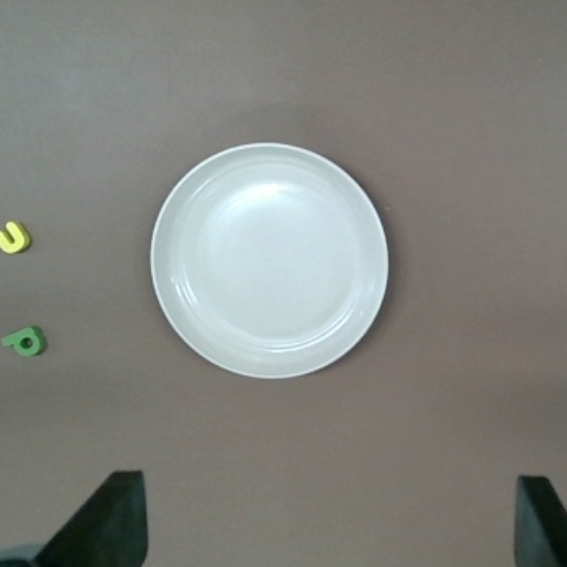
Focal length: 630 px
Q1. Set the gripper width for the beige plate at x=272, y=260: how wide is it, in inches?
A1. approx. 7.9 in

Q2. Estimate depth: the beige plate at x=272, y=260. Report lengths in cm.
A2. approx. 54.5 cm

